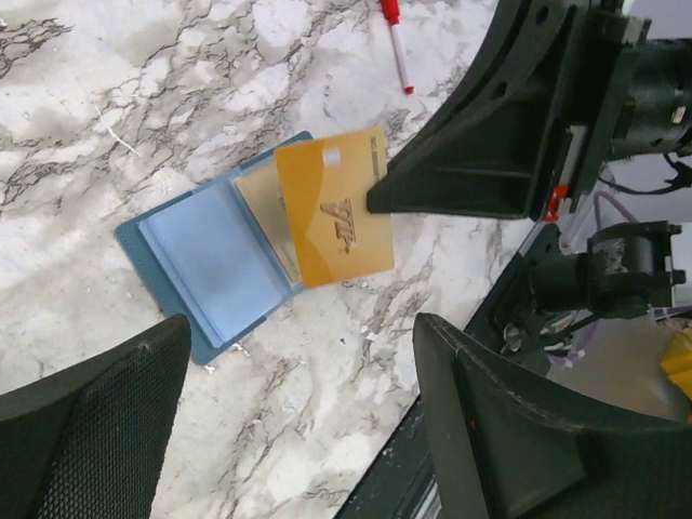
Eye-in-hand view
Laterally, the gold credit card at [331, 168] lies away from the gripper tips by 1.2 cm right.
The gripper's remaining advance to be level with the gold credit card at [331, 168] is 10.1 cm.
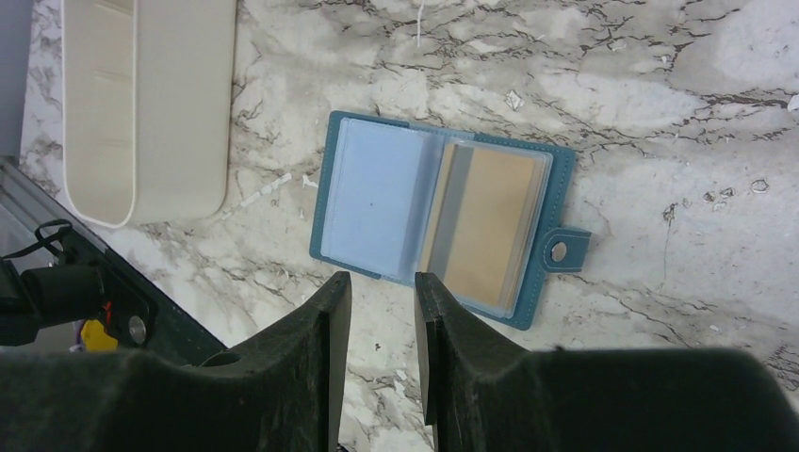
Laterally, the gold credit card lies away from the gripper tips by 5.4 cm right.
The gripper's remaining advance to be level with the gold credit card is 7.3 cm.
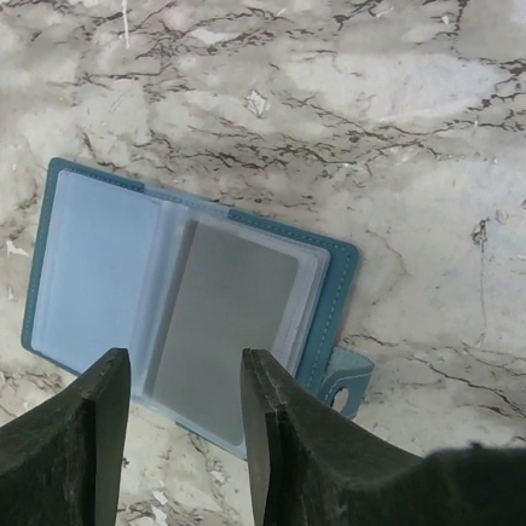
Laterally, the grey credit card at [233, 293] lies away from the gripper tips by 1.7 cm right.
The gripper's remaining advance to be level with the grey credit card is 5.5 cm.
